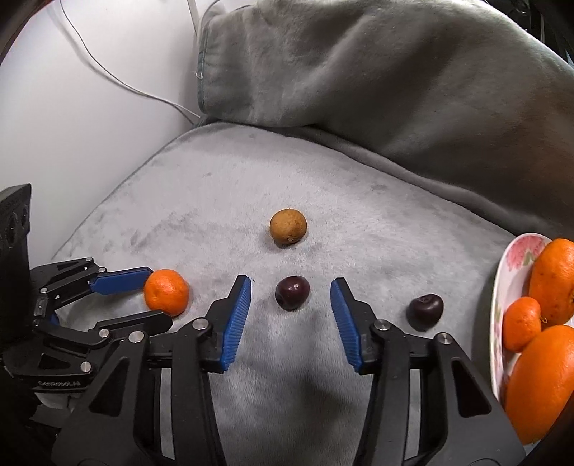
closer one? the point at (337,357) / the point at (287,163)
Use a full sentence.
Of the point at (287,163) and the point at (337,357), the one nearer the lens is the point at (337,357).
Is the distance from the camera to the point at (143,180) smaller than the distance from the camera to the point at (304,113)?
no
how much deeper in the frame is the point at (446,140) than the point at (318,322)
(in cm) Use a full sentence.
Depth-wise, the point at (446,140) exceeds the point at (318,322) by 2.1 cm.
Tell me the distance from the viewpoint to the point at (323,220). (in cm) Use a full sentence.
The point at (323,220) is at a depth of 18.4 cm.
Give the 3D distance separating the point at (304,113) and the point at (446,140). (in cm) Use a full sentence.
distance from the point at (304,113) to the point at (446,140) is roughly 15.8 cm
